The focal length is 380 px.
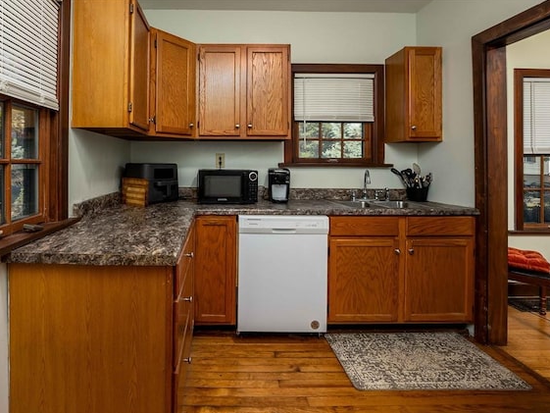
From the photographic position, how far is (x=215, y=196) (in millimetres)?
2866

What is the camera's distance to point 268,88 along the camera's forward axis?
2892mm

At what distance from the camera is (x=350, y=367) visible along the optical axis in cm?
219

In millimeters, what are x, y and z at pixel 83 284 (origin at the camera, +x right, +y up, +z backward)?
(-657, -270, -1309)

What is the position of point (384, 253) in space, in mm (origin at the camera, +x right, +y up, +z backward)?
(761, -326, -2605)

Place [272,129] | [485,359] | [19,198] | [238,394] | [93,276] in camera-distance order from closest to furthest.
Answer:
[93,276], [19,198], [238,394], [485,359], [272,129]

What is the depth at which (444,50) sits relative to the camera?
2892 mm

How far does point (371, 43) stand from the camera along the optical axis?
3.32 metres

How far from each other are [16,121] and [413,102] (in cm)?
256

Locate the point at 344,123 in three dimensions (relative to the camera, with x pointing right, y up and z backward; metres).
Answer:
(0.63, 0.75, -3.38)

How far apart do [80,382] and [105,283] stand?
13.8 inches

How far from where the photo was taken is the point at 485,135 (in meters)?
2.44

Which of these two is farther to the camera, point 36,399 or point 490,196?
point 490,196

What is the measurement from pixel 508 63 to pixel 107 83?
336cm

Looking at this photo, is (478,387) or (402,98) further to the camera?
(402,98)

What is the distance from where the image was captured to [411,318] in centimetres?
263

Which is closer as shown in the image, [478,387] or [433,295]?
[478,387]

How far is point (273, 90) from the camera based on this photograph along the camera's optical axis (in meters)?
2.90

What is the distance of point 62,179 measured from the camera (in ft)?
6.13

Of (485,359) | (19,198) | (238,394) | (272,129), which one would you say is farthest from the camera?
(272,129)

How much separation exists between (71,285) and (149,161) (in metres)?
2.13

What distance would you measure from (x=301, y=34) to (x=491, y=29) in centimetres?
152

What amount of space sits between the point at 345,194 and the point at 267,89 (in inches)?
44.8
